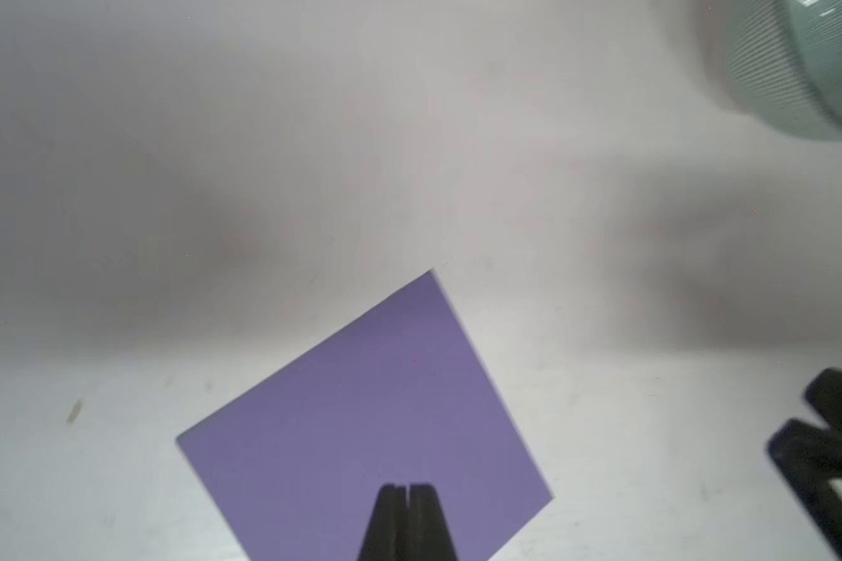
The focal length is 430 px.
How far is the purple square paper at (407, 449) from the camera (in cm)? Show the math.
Real size ≈ 12.0 cm
Opposite edges: (245, 550), (497, 394)
Size in the image = √((497 - 245)² + (550 - 394)²) = 296 px
Depth = focal length · real size / size in the image = 430 · 12.0 / 296 = 17.4 cm
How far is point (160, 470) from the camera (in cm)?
16.0
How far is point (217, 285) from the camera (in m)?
0.17
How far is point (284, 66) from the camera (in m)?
0.19
